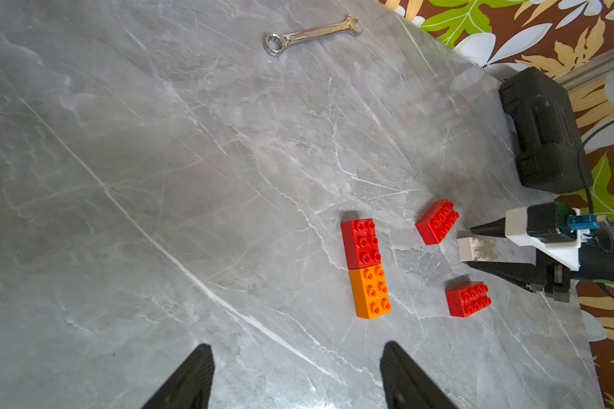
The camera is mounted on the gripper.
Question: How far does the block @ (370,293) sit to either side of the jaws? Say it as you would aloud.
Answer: right: eight centimetres

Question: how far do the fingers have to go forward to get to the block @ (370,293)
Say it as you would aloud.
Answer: thirteen centimetres

